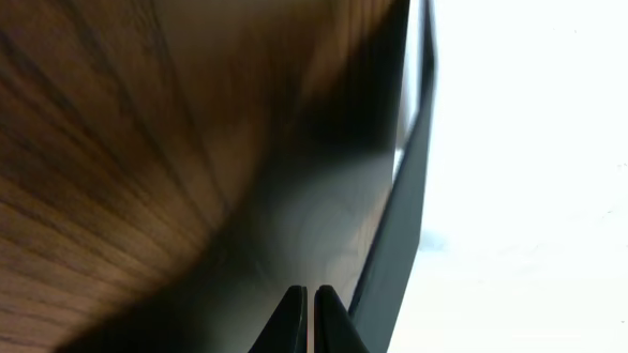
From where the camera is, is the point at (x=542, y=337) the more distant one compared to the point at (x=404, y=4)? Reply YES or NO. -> YES
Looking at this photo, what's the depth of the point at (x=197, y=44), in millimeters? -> 101 mm
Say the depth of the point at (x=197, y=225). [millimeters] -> 143 mm
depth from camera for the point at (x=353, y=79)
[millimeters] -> 189 mm
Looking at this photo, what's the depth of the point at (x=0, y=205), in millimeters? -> 79 mm
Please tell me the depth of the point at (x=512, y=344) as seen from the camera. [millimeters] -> 551 mm
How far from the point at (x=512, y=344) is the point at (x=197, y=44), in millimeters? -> 649 mm
